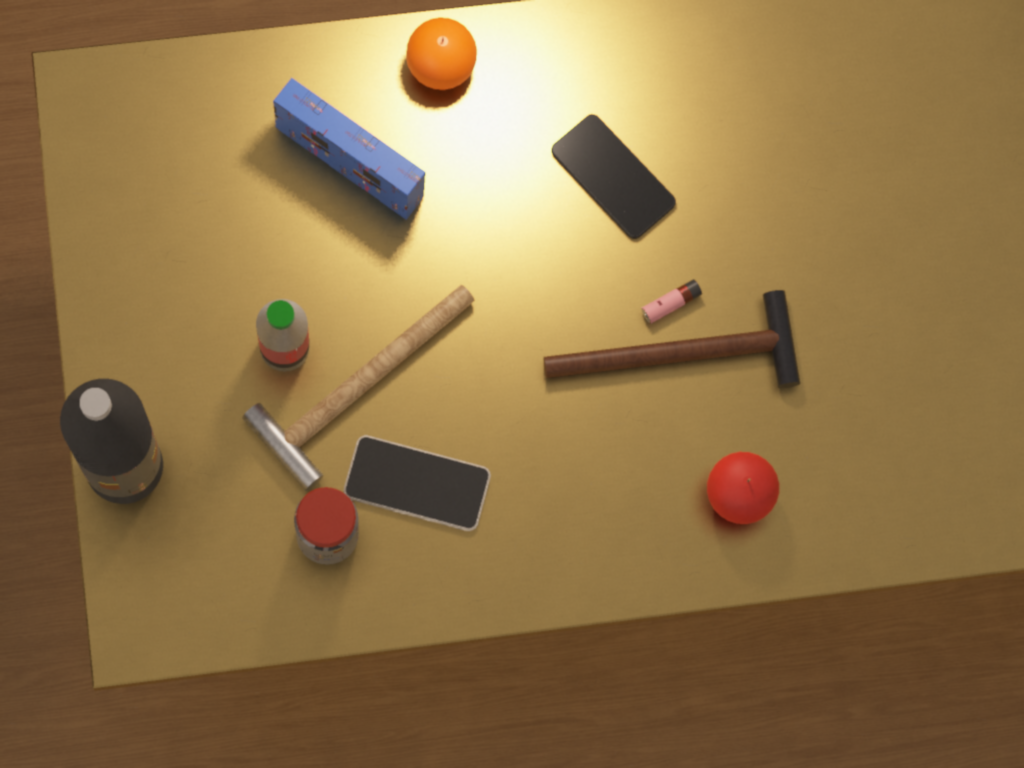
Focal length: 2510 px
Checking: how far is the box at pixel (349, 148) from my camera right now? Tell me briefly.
Somewhere near 282 cm.
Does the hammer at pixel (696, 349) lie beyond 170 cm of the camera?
Yes.
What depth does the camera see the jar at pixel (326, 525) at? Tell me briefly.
Roughly 270 cm from the viewpoint.
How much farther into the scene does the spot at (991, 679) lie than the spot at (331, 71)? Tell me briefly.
51 cm farther.
